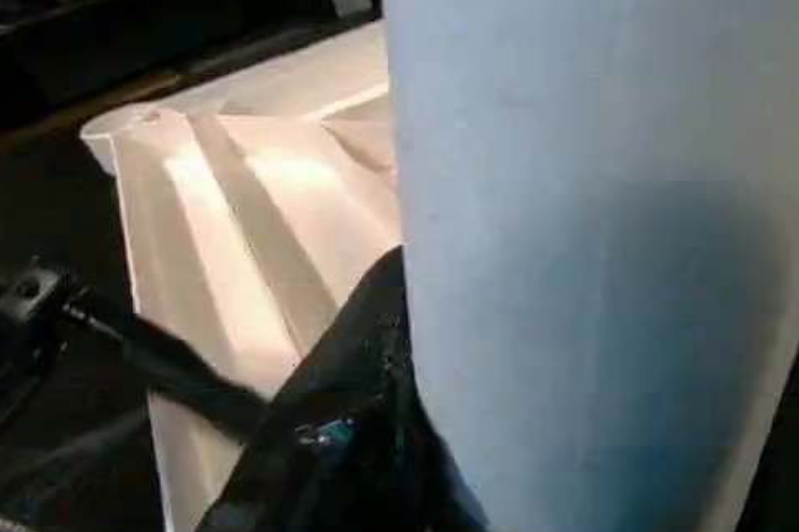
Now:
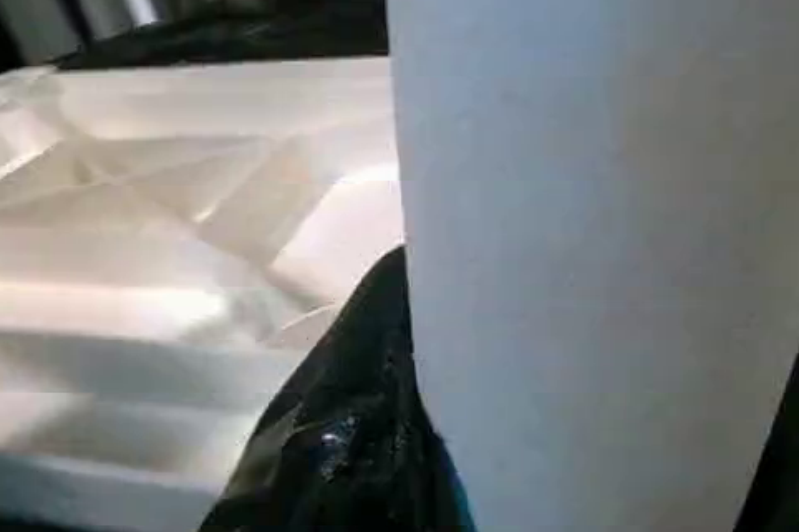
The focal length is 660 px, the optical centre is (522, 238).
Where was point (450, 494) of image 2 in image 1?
on the gripper
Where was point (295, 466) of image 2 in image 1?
on the gripper
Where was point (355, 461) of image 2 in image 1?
on the gripper
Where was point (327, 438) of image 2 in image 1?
on the gripper
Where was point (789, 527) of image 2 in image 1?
on the gripper
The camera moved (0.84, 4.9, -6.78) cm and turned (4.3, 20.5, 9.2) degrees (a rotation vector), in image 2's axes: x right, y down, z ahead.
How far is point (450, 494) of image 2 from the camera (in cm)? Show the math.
Match in image 1: it moves with the camera, so can't triangulate
Depth by eye ≈ 7.4 cm
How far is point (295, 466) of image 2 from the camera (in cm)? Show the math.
Match in image 1: it moves with the camera, so can't triangulate
Depth by eye ≈ 6.0 cm
